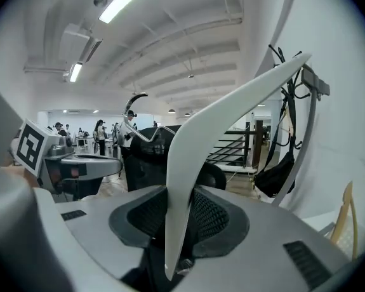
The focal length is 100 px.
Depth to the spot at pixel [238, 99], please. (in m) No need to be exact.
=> 0.09 meters
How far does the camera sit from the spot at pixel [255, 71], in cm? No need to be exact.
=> 129 centimeters
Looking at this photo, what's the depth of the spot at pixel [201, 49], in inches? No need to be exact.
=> 82 inches
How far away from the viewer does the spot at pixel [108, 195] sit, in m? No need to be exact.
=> 1.44 meters
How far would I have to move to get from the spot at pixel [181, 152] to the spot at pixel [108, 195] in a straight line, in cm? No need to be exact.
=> 214 centimeters
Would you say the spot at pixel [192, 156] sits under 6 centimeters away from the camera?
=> nope
